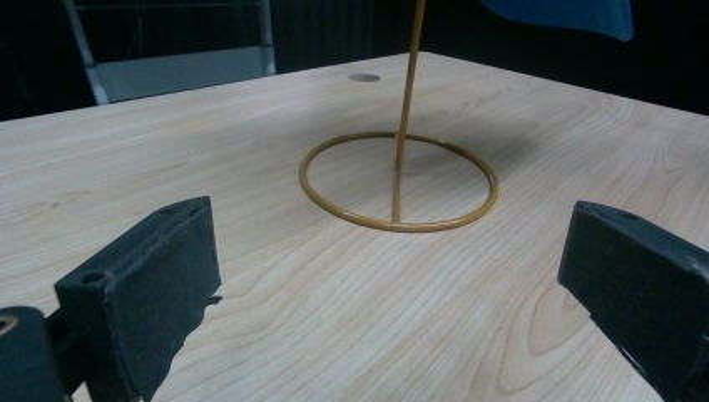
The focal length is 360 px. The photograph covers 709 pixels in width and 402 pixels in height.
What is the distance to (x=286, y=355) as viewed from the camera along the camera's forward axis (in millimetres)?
160

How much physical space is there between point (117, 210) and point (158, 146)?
0.102 metres

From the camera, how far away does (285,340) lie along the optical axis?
167 mm

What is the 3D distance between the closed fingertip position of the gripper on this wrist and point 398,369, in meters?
0.079

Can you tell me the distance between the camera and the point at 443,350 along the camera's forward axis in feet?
0.542

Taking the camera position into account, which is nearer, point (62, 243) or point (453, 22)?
point (62, 243)

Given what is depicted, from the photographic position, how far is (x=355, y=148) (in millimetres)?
342

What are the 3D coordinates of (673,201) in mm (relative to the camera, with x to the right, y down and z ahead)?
(251, 0, 284)

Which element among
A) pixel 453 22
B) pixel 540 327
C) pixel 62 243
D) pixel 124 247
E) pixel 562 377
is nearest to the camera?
pixel 124 247

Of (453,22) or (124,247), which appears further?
(453,22)

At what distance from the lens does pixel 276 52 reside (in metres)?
2.352

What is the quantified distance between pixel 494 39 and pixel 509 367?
1.660 meters

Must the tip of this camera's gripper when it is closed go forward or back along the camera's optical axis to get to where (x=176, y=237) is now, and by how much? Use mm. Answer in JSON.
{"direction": "back", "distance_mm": 44}

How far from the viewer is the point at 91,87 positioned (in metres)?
1.425

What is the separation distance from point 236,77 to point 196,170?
1.687 m

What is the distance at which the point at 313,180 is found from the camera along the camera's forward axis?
288 millimetres

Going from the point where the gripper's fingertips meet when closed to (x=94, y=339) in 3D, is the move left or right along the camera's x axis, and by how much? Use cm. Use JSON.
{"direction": "left", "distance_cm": 4.9}

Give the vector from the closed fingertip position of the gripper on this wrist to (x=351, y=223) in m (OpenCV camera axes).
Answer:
(-0.012, 0.007, 0.130)

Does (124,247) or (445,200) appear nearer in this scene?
(124,247)

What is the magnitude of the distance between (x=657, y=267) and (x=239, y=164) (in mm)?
288

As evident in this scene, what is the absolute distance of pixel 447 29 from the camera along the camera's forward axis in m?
1.747

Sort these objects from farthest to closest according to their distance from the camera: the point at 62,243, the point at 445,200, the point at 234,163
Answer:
the point at 234,163
the point at 445,200
the point at 62,243

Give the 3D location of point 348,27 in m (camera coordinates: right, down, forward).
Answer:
(-0.045, -1.245, 2.596)

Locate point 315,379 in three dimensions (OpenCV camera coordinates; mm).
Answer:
(-17, 74, 152)

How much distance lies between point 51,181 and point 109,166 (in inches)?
1.55

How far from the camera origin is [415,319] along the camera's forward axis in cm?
18.0

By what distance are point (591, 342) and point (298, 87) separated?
44.1cm
